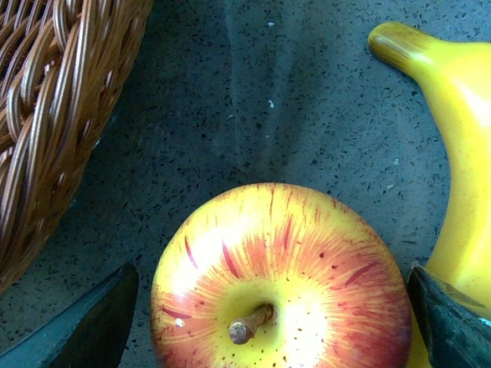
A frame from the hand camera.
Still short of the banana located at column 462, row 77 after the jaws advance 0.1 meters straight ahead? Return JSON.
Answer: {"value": false}
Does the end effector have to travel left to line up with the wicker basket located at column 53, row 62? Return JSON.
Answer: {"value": true}
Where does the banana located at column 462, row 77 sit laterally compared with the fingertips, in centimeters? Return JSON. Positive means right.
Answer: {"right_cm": 7}
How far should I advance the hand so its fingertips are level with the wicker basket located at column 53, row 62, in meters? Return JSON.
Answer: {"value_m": 0.01}
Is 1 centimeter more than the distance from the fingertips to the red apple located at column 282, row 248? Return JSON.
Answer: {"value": false}
